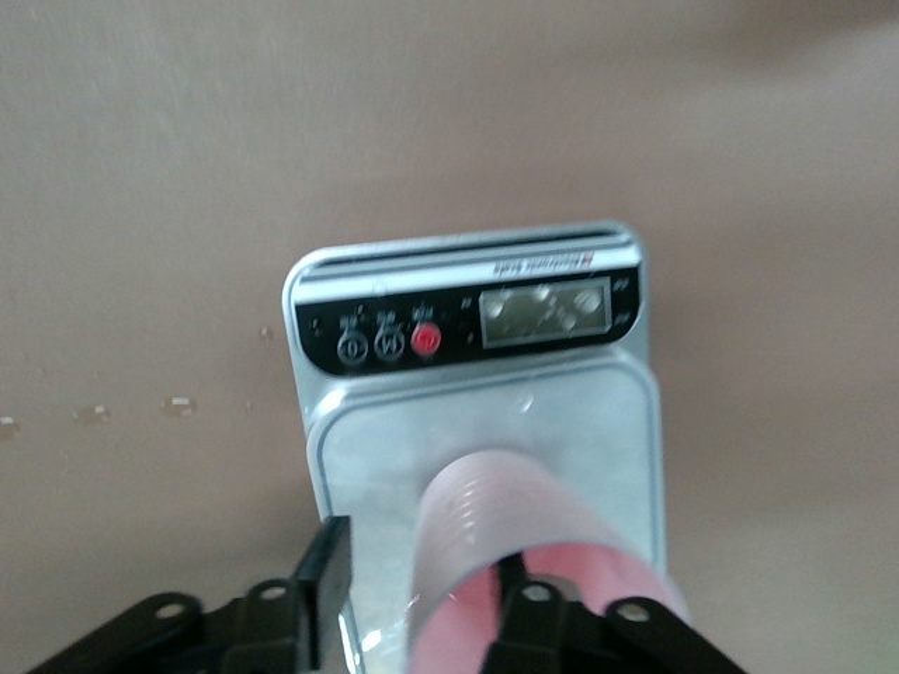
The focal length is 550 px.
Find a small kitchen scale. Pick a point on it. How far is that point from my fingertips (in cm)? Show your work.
Where the fingertips would meet: pixel (419, 548), depth ~ 16.4 cm
Small kitchen scale: pixel (451, 347), depth ~ 21.6 cm
Ahead = object depth - fingertip depth = 21.6 - 16.4 = 5.2 cm
Right of the fingertips ~ 0.9 cm
Down from the fingertips ~ -6.1 cm
Distance = sqrt(ahead**2 + right**2 + down**2) = sqrt(5.2**2 + 0.9**2 + (-6.1)**2) = 8.1 cm
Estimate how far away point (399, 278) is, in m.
0.21
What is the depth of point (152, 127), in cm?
20.2
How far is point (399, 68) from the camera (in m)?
0.21
